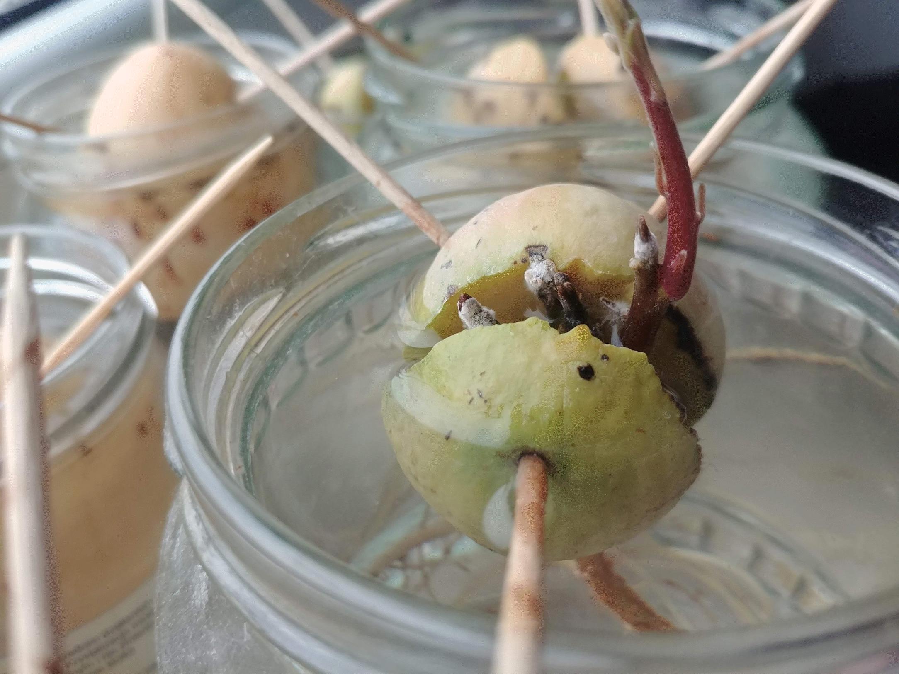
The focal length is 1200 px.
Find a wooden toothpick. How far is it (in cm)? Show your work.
Pixel: (157, 250)
Edges: (40, 373), (269, 136)
Apparent span = √((269 − 40)² + (373 − 136)²) = 330 px
Real span ≈ 4.6 cm
Distance = focal length × real span / apparent span = 1200 × 4.6 / 330 = 16.7 cm
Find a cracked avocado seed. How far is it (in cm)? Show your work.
Pixel: (590, 267)
Edges: (447, 243), (722, 329)
Apparent span = √((722 − 447)² + (329 − 243)²) = 288 px
Real span ≈ 3.2 cm
Distance = focal length × real span / apparent span = 1200 × 3.2 / 288 = 13.3 cm
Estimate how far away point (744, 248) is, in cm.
17.3
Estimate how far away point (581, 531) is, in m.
0.128
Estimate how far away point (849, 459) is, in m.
0.156
